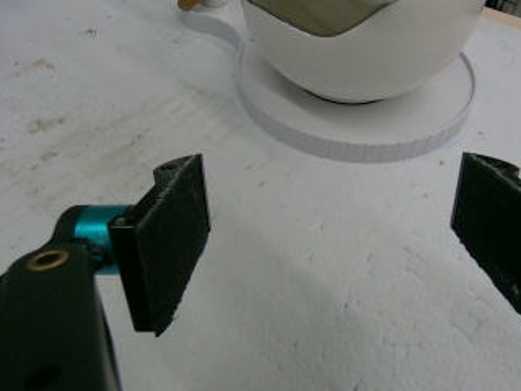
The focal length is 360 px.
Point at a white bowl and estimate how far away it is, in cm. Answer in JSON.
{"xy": [363, 64], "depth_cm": 17.2}
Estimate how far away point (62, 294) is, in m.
0.06
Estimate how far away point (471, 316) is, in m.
0.16
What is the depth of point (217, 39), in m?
0.29
